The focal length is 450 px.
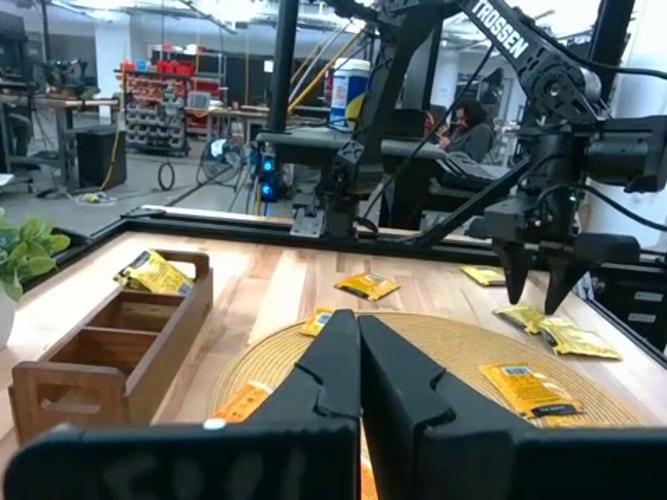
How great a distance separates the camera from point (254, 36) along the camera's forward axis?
4.206 m

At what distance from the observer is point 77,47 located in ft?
13.906

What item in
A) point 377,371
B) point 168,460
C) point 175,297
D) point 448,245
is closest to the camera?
point 168,460

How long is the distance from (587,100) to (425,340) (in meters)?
0.309

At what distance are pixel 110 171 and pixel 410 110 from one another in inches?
132.57

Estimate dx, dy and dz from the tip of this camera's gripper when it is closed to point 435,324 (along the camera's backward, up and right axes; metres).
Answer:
(-0.449, -0.072, 0.119)

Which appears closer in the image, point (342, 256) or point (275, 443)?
point (275, 443)

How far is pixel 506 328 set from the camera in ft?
1.928

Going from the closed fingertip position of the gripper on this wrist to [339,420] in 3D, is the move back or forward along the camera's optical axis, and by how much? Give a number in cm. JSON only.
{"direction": "back", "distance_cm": 5.0}

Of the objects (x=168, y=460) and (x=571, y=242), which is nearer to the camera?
(x=168, y=460)

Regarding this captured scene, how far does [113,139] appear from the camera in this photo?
12.120 feet

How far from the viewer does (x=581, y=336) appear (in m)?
0.574

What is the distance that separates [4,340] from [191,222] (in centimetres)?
41.4

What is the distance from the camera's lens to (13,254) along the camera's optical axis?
1.310ft

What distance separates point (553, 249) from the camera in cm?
51.6

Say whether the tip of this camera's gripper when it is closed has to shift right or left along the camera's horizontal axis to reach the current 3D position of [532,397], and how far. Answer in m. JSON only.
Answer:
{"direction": "right", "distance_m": 0.177}

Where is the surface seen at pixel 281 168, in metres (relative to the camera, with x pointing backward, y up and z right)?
(-0.837, 0.151, -0.097)

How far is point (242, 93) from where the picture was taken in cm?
435.2

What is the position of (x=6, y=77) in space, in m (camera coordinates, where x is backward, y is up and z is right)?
(-3.194, 1.264, -2.389)

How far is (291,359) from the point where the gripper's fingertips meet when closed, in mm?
375

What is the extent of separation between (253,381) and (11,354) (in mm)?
243

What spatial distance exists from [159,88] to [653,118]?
4.561 metres

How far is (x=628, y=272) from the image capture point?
0.859 metres

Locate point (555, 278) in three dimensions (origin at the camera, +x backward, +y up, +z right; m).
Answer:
(-0.533, -0.033, 0.260)

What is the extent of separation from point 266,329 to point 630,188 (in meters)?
0.414

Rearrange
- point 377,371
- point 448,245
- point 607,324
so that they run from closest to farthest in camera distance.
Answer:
point 377,371 < point 607,324 < point 448,245

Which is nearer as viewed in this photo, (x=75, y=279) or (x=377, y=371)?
(x=377, y=371)
